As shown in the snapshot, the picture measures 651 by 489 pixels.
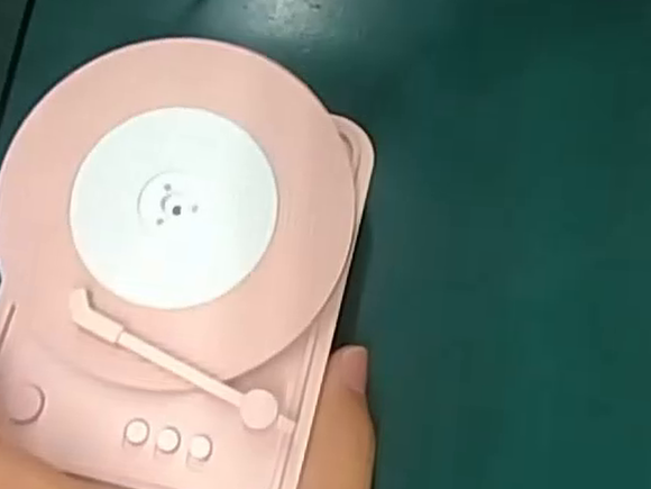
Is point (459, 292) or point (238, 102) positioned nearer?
point (238, 102)

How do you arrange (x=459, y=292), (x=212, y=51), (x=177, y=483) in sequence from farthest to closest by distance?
(x=459, y=292), (x=212, y=51), (x=177, y=483)

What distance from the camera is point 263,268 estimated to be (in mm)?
238

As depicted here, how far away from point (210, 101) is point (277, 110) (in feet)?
0.067

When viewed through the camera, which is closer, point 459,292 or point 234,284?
point 234,284

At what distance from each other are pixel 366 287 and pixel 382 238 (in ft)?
0.069

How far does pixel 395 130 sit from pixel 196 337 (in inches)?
5.98

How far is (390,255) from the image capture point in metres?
0.342

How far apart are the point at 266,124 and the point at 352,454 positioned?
0.099 metres

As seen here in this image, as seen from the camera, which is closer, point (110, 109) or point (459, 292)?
point (110, 109)

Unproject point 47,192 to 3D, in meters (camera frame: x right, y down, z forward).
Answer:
(-0.082, -0.015, 0.240)

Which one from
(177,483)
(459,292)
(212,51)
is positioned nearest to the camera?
(177,483)

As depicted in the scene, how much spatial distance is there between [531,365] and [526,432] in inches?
1.03

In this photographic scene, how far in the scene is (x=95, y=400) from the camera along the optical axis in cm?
23.1

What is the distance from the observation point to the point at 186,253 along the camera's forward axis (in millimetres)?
238

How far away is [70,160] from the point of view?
0.241 m

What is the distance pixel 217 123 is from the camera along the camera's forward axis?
24.4 cm

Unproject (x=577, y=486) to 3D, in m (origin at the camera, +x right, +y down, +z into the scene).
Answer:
(0.093, 0.089, 0.310)

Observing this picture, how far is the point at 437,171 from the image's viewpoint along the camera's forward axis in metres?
0.344

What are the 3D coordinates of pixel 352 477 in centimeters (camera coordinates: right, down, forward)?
(0.8, 6.4, 23.0)

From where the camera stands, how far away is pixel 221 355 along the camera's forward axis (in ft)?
0.749

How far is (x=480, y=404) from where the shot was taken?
0.326 meters
